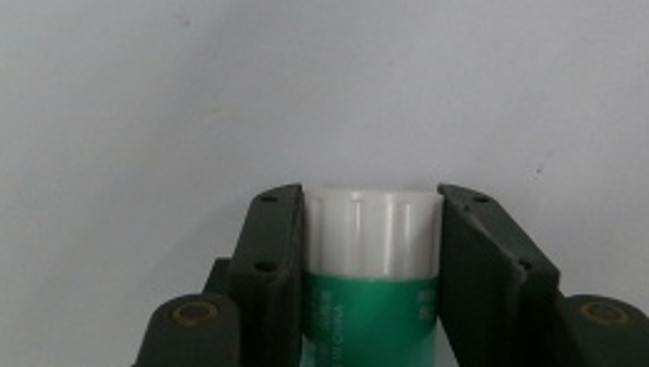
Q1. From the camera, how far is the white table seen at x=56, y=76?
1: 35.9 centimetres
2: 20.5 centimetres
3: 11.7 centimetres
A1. 3

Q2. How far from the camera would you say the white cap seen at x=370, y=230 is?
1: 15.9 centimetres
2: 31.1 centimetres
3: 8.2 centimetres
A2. 3

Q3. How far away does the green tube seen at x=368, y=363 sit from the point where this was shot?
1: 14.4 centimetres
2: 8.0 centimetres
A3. 2

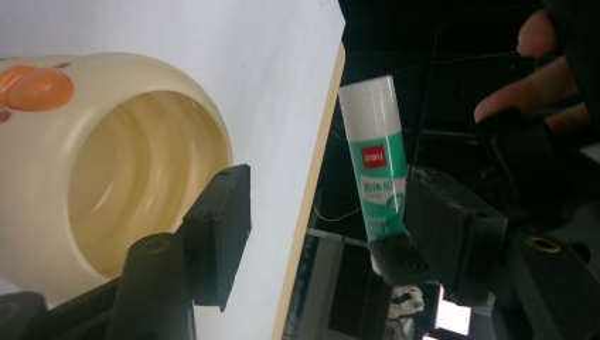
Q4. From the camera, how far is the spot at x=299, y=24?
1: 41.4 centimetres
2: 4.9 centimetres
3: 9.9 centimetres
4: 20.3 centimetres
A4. 1

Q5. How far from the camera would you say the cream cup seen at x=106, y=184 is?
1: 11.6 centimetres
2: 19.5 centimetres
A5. 2

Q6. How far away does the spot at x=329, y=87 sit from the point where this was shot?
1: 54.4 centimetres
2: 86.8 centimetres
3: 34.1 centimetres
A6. 1

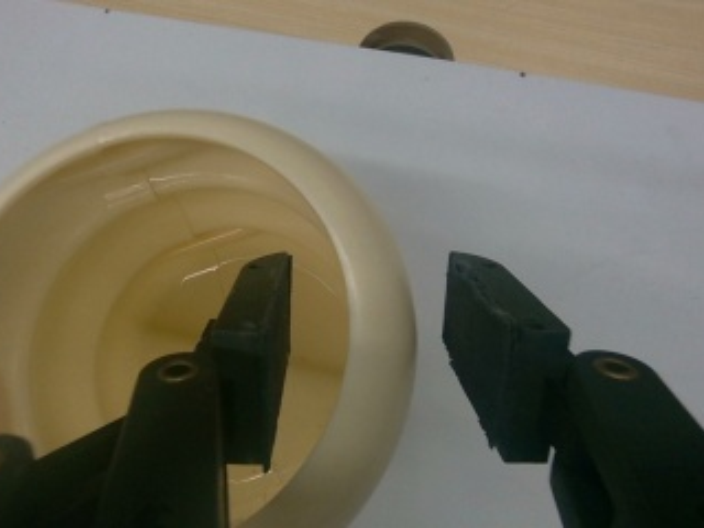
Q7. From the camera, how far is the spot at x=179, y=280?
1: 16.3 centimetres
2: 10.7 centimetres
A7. 1

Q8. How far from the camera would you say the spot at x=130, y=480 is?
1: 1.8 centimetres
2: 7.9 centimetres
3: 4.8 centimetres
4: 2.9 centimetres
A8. 3

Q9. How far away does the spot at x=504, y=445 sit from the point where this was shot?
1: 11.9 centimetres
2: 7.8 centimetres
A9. 2

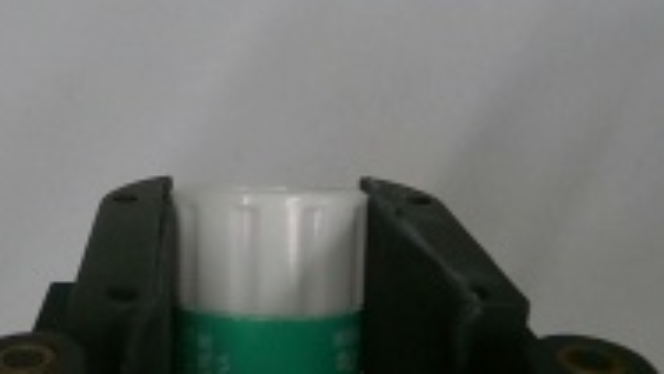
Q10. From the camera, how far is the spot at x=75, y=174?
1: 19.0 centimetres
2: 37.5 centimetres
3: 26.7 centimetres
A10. 3

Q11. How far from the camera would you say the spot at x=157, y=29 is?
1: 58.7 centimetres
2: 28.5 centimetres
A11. 2

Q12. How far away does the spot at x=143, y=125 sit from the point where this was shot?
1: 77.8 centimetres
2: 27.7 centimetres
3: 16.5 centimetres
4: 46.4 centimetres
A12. 2

